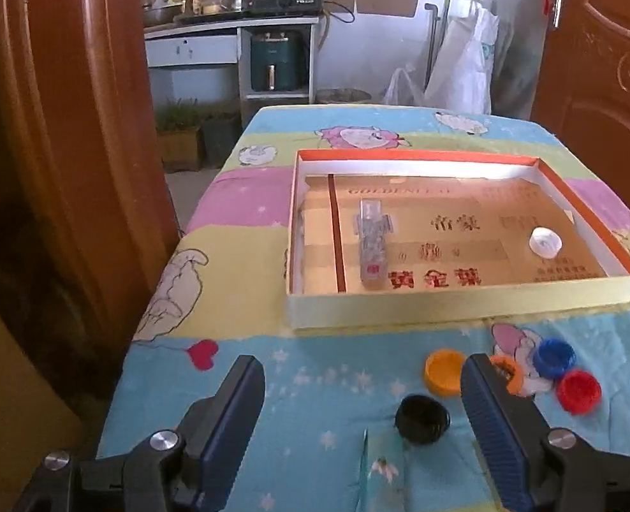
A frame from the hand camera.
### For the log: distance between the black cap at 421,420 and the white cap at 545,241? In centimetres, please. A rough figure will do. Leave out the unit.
21

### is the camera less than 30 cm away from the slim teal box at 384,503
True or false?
True

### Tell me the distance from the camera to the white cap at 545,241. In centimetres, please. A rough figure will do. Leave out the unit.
31

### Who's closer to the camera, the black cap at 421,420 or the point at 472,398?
point at 472,398

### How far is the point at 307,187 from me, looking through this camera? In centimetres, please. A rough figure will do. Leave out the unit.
42

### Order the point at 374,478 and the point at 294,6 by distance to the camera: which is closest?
point at 374,478

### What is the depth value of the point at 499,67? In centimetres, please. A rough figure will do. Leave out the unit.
150

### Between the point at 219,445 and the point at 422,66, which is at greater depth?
point at 422,66

